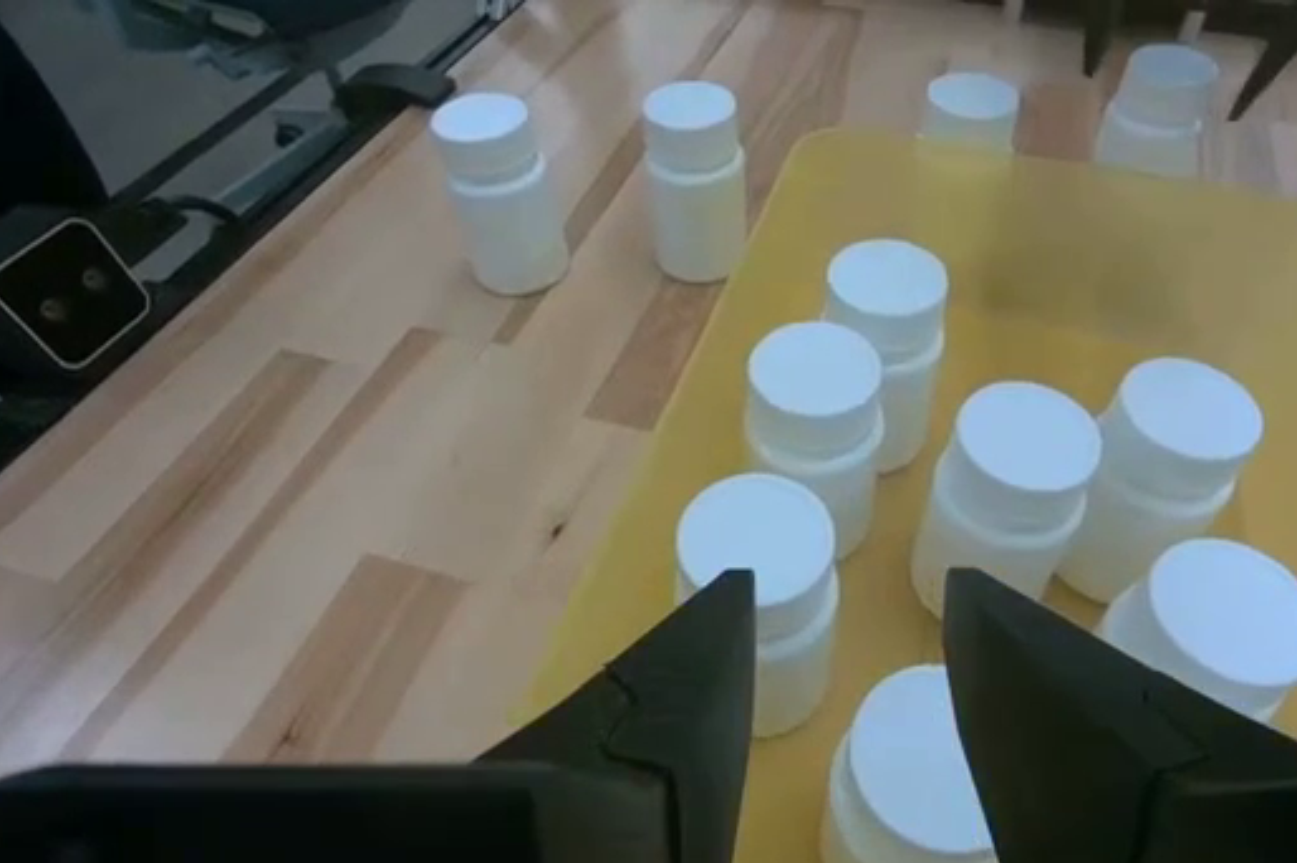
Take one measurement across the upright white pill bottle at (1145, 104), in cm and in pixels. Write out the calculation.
Actual size ≈ 3.8 cm
Endpoints: (1113, 97), (1206, 117)
Apparent size = sqrt((1206 - 1113)^2 + (117 - 97)^2) = 95 px
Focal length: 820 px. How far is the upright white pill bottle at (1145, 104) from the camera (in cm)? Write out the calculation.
Distance from the camera = focal length * actual size / apparent size = 820 * 3.8 / 95 = 32.8 cm
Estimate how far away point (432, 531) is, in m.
0.269
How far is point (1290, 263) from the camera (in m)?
0.278
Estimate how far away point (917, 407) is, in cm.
26.3
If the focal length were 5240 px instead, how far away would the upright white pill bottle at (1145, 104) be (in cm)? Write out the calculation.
Distance from the camera = focal length * actual size / apparent size = 5240 * 3.8 / 95 = 209.6 cm
